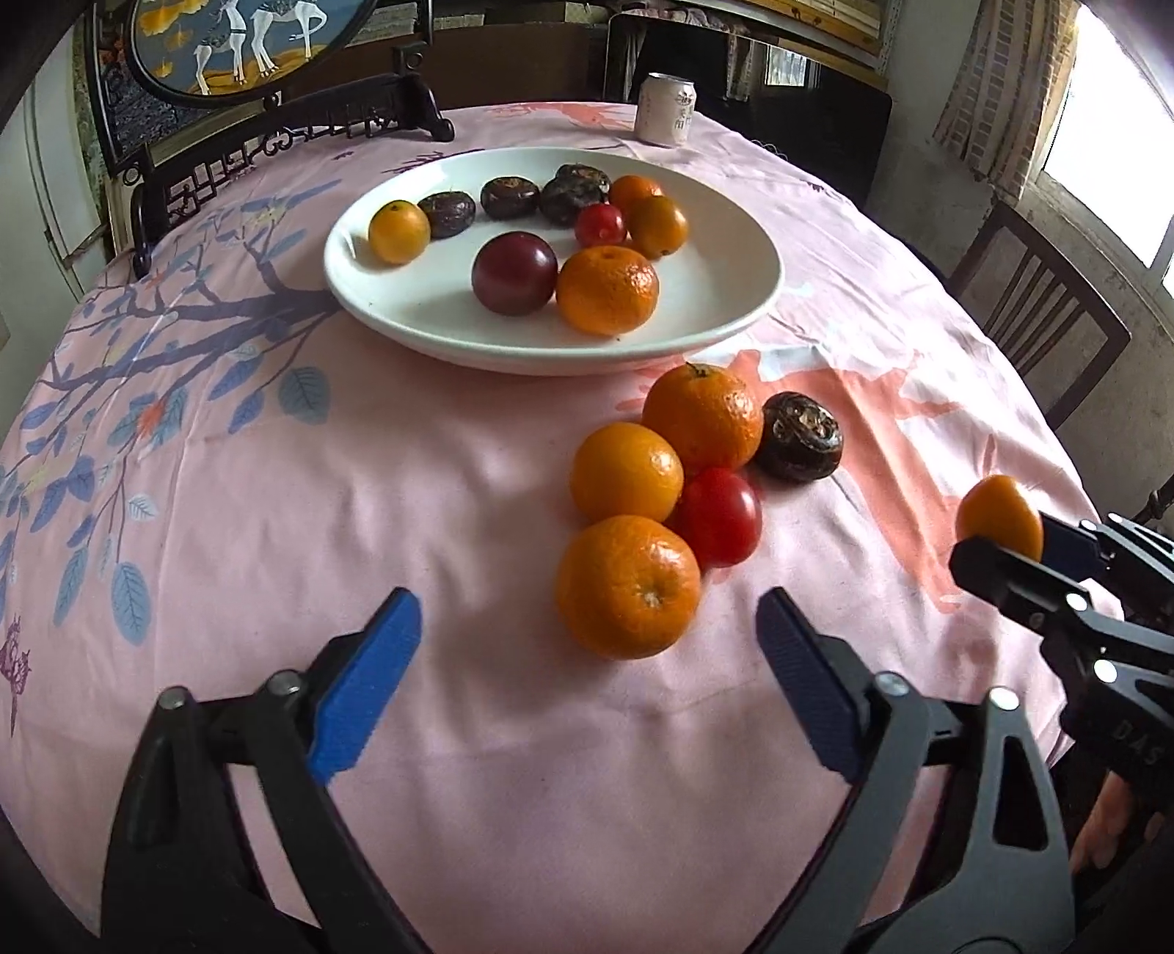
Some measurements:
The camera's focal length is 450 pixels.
Sliding the mandarin at (x=628, y=587) over to the dark brown fruit at (x=799, y=436) would move it in the image in this vertical direction: up.
the depth move for the dark brown fruit at (x=799, y=436) to reach the mandarin at (x=628, y=587), relative to the camera, is closer
camera-frame move from the dark brown fruit at (x=799, y=436) to the red fruit at (x=723, y=517): 4.0 cm left, 2.7 cm down and 2.6 cm back
